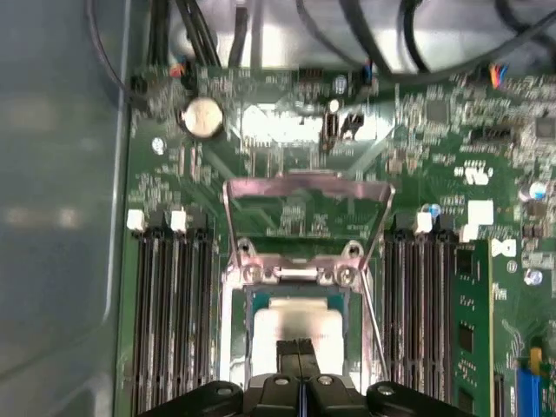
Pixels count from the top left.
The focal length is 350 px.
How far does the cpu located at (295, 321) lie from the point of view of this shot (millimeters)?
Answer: The depth of the cpu located at (295, 321) is 166 millimetres.
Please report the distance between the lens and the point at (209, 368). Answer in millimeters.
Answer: From the lens, the point at (209, 368) is about 171 millimetres away.
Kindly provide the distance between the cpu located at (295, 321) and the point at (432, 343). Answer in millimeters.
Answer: A straight line from the cpu located at (295, 321) to the point at (432, 343) would be 69 millimetres long.
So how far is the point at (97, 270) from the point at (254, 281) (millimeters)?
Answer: The direct distance between the point at (97, 270) and the point at (254, 281) works out to 73 millimetres.
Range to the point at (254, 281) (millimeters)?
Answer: The camera is separated from the point at (254, 281) by 170 millimetres.
